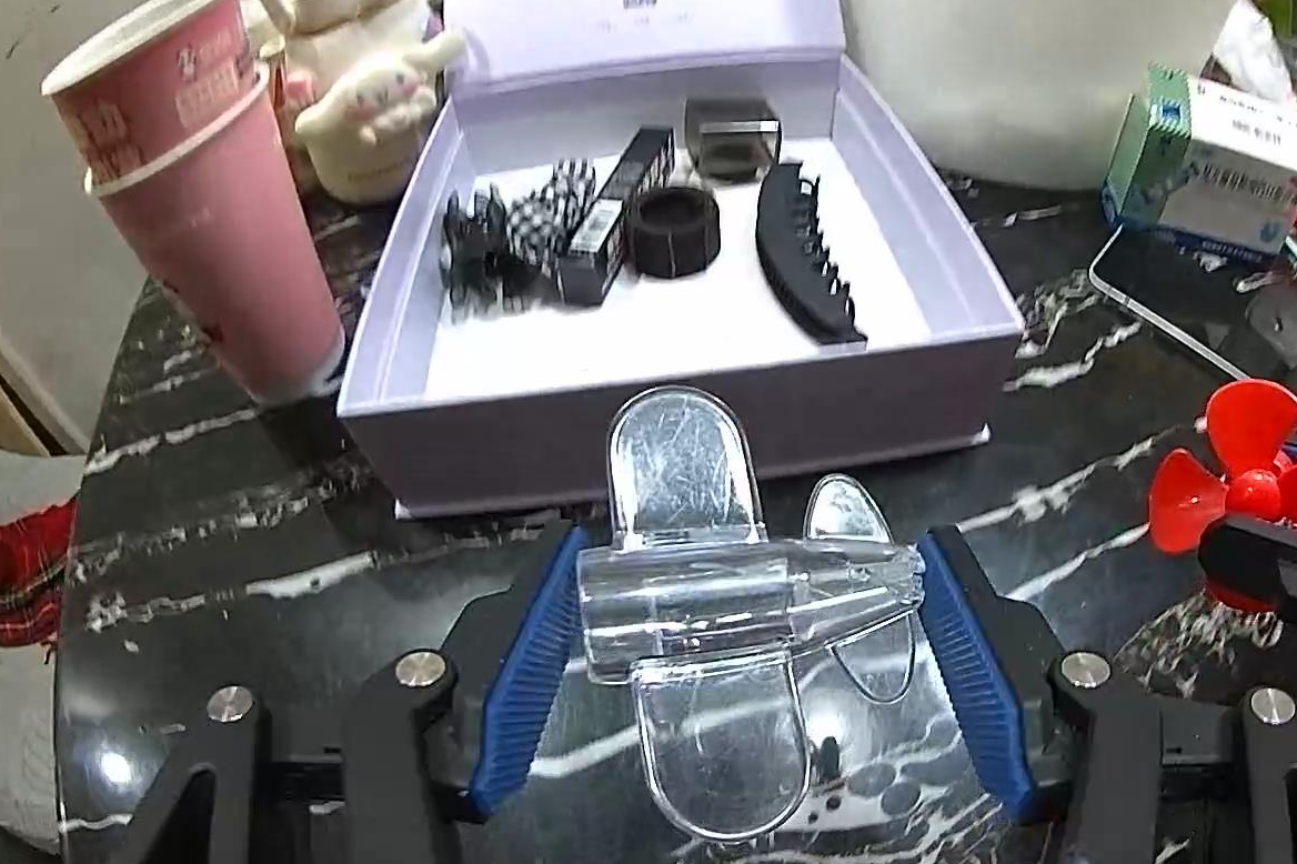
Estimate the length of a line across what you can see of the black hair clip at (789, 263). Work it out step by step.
Physical size ≈ 3.1 cm
Opposite edges: (763, 272), (830, 251)
Apparent size = √((830 - 763)² + (272 - 251)²) = 70 px
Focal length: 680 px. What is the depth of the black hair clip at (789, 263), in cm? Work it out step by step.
Depth = focal length × physical size / apparent size = 680 × 3.1 / 70 = 30.1 cm
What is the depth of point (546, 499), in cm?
22.7
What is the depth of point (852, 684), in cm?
18.7
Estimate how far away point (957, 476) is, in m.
0.237
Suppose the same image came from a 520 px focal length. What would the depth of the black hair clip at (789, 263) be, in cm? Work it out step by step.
Depth = focal length × physical size / apparent size = 520 × 3.1 / 70 = 23.0 cm
